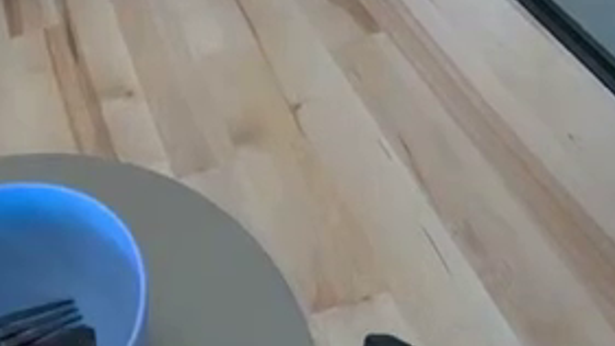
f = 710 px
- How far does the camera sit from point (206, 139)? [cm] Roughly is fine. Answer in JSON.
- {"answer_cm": 47}
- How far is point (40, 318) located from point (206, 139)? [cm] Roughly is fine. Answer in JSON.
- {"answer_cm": 17}
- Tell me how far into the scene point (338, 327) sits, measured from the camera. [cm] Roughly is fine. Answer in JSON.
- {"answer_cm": 38}
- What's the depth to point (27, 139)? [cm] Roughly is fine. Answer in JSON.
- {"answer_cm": 47}
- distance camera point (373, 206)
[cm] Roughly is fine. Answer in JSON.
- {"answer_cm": 43}
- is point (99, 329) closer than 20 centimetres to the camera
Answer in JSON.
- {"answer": false}
